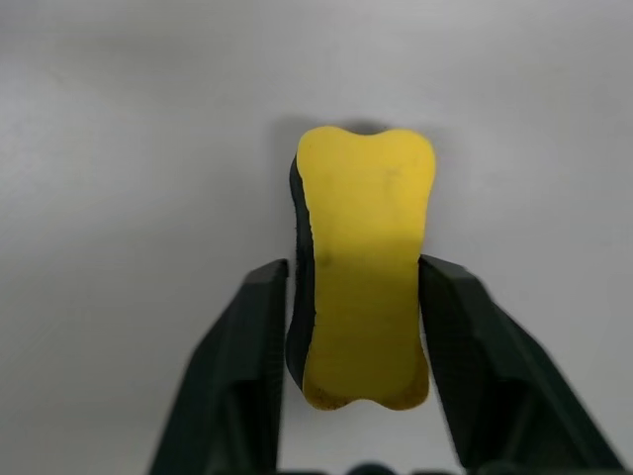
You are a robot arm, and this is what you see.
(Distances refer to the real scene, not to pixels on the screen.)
[INFO] the spot at pixel (x=513, y=337) / the spot at pixel (x=376, y=256) distance: 34 mm
[INFO] the spot at pixel (x=264, y=136) / the spot at pixel (x=226, y=108) distance: 13 mm
[INFO] the spot at pixel (x=94, y=167) / the spot at pixel (x=419, y=232) distance: 89 mm
[INFO] the spot at pixel (x=226, y=108) or the spot at pixel (x=513, y=337) in front: The spot at pixel (x=513, y=337)
